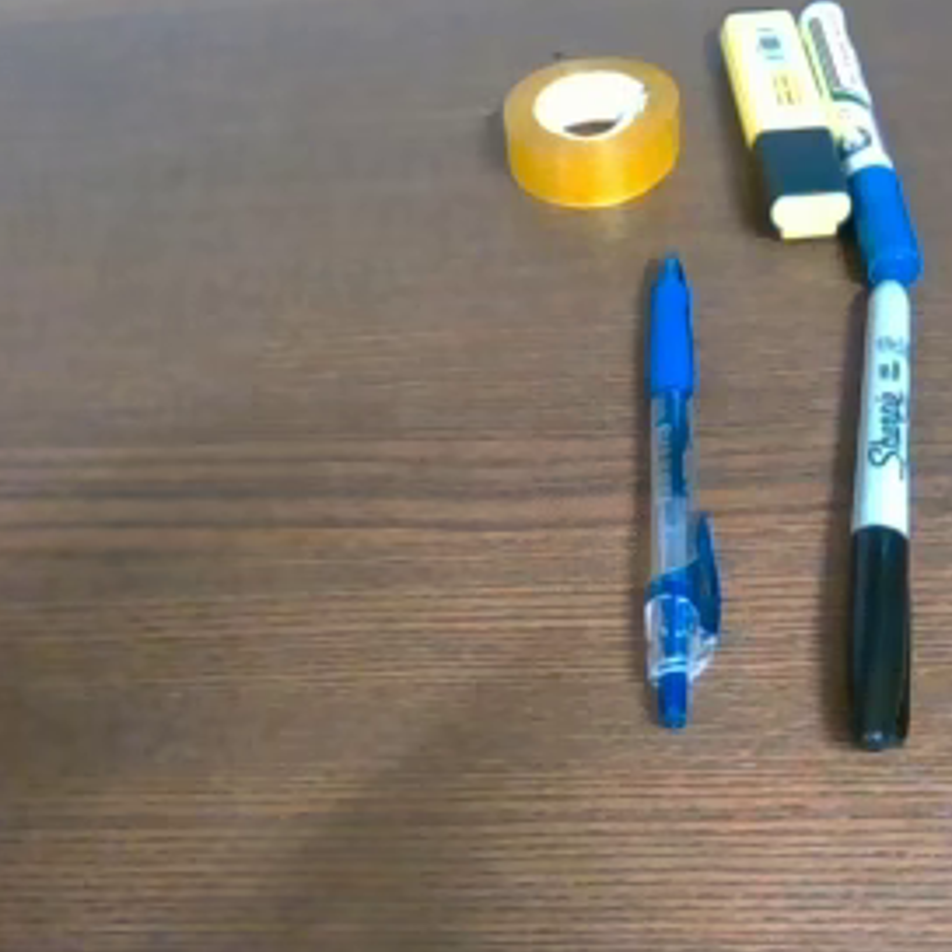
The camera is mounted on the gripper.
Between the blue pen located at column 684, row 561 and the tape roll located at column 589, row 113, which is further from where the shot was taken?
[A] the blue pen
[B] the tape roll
B
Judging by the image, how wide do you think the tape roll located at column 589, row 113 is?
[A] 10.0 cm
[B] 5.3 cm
B
